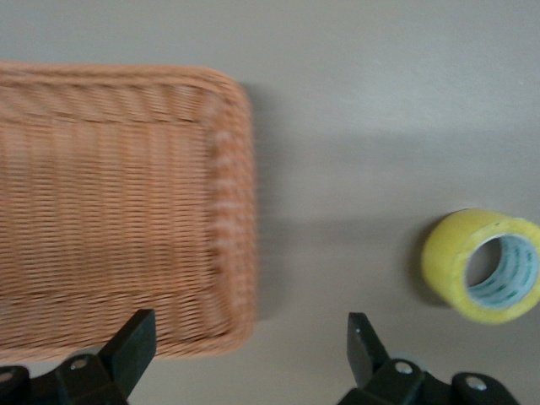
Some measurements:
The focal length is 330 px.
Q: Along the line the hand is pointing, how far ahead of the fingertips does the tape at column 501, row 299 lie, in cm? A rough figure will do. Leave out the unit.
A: 17
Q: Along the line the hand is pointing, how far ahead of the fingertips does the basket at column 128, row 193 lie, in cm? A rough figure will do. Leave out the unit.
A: 16
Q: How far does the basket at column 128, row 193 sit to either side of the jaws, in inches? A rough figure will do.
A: left by 5
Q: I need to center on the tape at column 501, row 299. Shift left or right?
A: right
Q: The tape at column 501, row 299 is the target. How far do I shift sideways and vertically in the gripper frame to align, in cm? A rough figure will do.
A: right by 25; down by 5
